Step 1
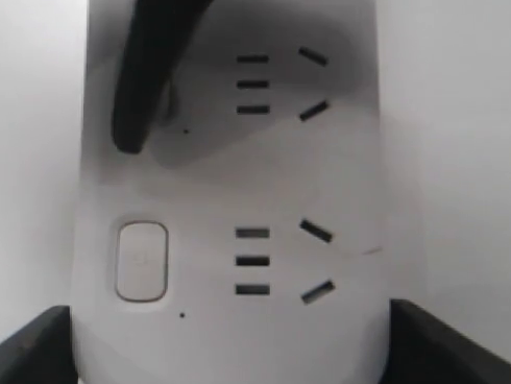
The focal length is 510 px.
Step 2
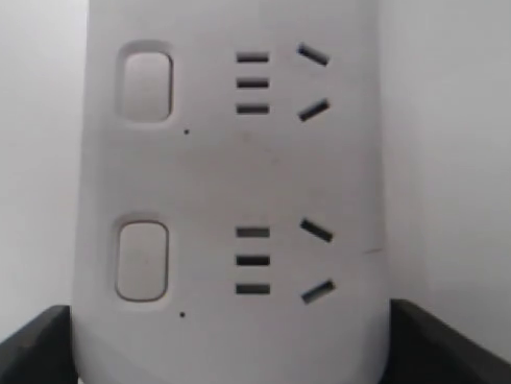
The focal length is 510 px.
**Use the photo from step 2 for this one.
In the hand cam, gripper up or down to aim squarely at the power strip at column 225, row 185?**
up

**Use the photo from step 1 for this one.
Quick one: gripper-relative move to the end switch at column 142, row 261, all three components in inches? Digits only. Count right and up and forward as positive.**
[-0.8, 1.0, 0.1]

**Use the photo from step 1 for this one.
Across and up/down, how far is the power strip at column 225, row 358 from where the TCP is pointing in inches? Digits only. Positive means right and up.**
[0.0, 0.3]

